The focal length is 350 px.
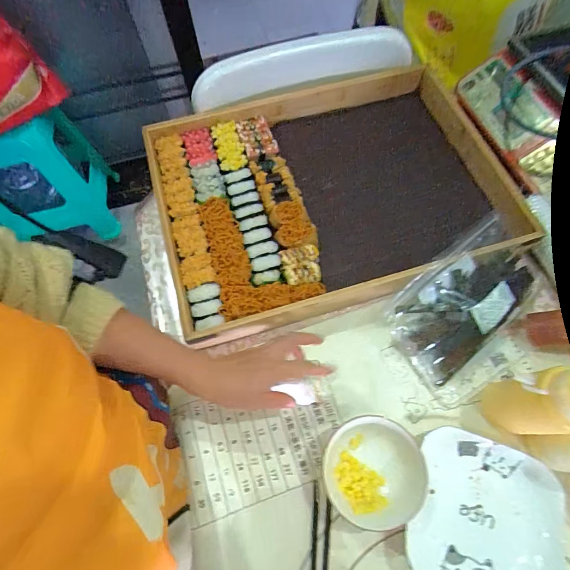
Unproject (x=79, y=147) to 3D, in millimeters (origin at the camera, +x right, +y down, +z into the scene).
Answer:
(-824, -551, 1416)

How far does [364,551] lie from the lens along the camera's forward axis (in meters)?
0.430

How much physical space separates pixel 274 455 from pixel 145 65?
1407mm

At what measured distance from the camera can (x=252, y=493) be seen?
450 millimetres

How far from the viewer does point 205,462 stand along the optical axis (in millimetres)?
460

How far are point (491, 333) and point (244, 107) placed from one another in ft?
1.828

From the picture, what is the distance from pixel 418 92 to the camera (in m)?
0.699

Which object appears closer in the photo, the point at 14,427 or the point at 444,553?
the point at 14,427

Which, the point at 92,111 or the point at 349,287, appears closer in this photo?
the point at 349,287

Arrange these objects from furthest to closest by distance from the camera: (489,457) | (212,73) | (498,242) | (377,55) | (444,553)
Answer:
(377,55) > (212,73) > (498,242) > (489,457) > (444,553)

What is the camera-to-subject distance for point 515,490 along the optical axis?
0.442 metres

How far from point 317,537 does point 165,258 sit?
1.477ft

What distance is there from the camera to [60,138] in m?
1.376

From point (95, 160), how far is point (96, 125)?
0.566 feet

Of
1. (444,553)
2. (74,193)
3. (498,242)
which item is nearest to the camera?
(444,553)

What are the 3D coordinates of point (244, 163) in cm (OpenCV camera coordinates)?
(-7.1, -21.4, 62.2)

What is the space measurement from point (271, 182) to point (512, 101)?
1.475ft

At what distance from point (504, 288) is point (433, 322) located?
0.362ft

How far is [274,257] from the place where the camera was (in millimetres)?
546

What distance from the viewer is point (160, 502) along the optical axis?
0.246 meters

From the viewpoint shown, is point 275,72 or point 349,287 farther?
point 275,72

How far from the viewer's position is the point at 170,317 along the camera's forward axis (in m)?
0.554

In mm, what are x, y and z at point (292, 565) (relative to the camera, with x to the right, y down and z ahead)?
(9, 335, 422)
